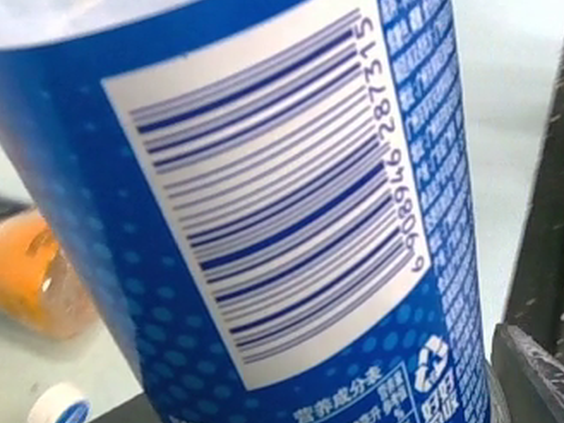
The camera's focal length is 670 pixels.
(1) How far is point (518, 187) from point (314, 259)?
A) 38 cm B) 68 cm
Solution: A
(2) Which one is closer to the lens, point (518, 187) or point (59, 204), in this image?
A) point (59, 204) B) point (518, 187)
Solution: A
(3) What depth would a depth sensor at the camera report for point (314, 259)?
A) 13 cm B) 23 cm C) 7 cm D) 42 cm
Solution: C
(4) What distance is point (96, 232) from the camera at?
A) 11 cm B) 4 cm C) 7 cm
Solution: C
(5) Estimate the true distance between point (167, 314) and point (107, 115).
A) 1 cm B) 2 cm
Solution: B
